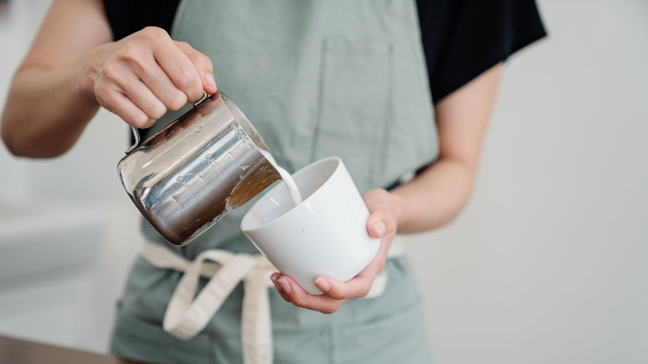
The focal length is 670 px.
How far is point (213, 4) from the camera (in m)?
0.620
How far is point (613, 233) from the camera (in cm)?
81.8
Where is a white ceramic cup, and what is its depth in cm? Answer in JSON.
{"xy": [314, 226], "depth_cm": 44.9}
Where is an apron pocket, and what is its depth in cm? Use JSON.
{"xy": [354, 107], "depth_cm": 63.8}
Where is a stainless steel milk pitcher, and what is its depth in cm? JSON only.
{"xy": [196, 169], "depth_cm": 44.6}
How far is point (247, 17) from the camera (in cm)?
62.0
